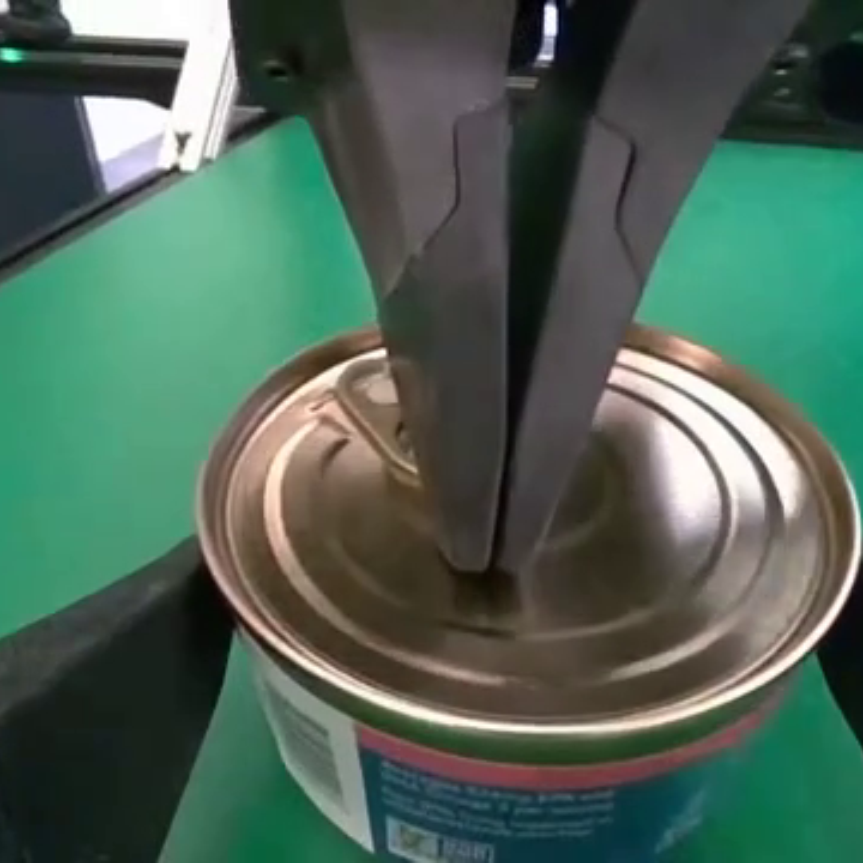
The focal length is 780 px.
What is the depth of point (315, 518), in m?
0.097
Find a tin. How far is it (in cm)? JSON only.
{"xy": [516, 715], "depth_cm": 7.6}
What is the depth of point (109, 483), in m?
0.165
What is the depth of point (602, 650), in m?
0.082
